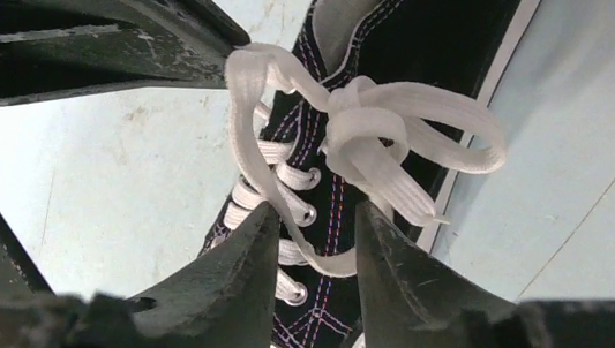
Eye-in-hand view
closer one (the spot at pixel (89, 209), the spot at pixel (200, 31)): The spot at pixel (200, 31).
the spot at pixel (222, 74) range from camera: 0.147 m.
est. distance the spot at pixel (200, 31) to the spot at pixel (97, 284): 0.245 m.
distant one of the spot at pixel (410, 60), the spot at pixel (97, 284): The spot at pixel (97, 284).
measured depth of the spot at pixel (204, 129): 0.269 m.
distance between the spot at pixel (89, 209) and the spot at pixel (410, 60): 0.245 m.
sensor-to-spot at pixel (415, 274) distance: 0.089 m.
